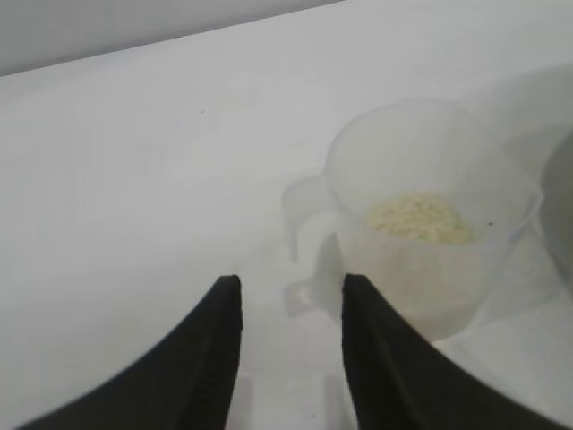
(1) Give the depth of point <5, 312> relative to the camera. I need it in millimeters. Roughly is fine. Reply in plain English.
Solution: The estimated depth of point <5, 312> from the camera is 241 millimeters.
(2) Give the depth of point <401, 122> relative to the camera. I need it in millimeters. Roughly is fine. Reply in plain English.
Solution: The estimated depth of point <401, 122> from the camera is 299 millimeters.
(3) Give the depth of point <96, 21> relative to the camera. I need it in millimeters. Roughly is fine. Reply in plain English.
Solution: The estimated depth of point <96, 21> from the camera is 393 millimeters.
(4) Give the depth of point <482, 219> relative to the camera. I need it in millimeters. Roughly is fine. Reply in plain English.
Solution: The estimated depth of point <482, 219> from the camera is 237 millimeters.
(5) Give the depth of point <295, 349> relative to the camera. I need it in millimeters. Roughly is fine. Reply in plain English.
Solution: The estimated depth of point <295, 349> from the camera is 205 millimeters.
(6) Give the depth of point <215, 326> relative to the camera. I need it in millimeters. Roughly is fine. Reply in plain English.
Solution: The estimated depth of point <215, 326> from the camera is 92 millimeters.
